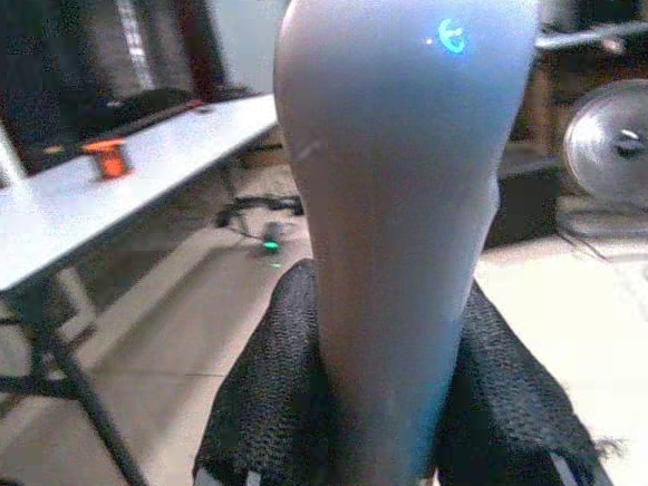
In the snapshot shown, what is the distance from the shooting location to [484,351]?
69 mm

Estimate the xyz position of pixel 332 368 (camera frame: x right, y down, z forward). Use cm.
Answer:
(0.1, 1.7, 6.3)

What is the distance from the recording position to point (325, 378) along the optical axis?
6.3 cm

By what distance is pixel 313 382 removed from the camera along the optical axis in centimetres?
6.3

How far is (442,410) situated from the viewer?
6.7 cm

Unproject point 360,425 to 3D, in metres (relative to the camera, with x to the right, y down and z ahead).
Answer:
(0.005, 0.025, 0.062)

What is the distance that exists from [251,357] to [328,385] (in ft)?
0.047

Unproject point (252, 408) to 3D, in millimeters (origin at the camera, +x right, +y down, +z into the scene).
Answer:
(-9, 22, 60)

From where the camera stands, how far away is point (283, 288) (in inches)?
3.32

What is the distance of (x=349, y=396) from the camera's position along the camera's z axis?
2.42 inches

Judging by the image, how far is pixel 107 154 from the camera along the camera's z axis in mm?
985

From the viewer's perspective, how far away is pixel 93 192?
0.904 metres

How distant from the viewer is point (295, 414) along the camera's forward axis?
0.193ft
